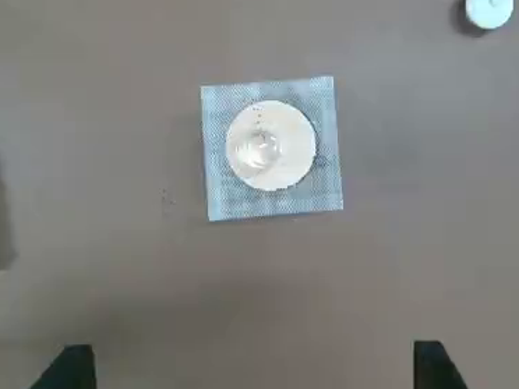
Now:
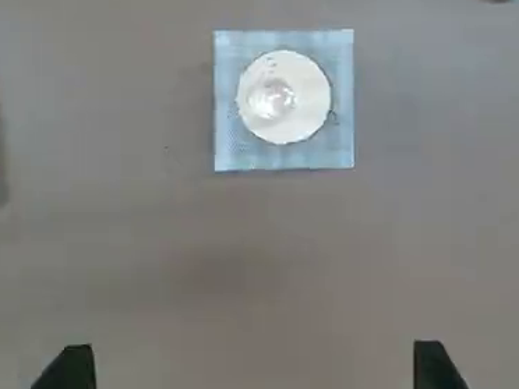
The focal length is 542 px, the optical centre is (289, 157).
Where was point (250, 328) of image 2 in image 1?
[257, 373]
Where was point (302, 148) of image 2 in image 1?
[291, 193]
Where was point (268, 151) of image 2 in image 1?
[259, 198]
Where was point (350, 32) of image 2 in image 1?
[331, 79]
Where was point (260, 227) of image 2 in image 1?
[260, 272]
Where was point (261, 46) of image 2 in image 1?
[246, 98]
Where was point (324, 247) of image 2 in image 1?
[324, 287]
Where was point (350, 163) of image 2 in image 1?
[340, 205]
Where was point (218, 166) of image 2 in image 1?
[211, 216]
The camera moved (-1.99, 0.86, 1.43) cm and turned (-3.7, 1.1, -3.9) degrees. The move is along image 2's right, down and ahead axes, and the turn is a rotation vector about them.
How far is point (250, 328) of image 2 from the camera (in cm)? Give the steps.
In image 1: (257, 373)
Lens distortion: small
With the camera's turn undone = (257, 373) rotated by (3.7, -1.1, 3.9) degrees = (234, 331)
Shift in x = 234 - 250 = -16 px
Pixels from centre = 234 - 289 = -55 px
Depth = (focal length · move right - pixels from centre · move ahead) / shift = (542 · (-1.99) - (-55) · 1.43) / (-16) = (-1078.58 - (-78.65)) / (-16) = -999.93 / (-16) = 62.5 cm
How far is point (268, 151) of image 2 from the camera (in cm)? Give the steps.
In image 1: (259, 198)
Lens distortion: small
With the camera's turn undone = (259, 198) rotated by (3.7, -1.1, 3.9) degrees = (247, 160)
Shift in x = 247 - 268 = -21 px
Pixels from centre = 247 - 289 = -42 px
Depth = (focal length · move right - pixels from centre · move ahead) / shift = (542 · (-1.99) - (-42) · 1.43) / (-21) = (-1078.58 - (-60.06)) / (-21) = -1018.52 / (-21) = 48.5 cm
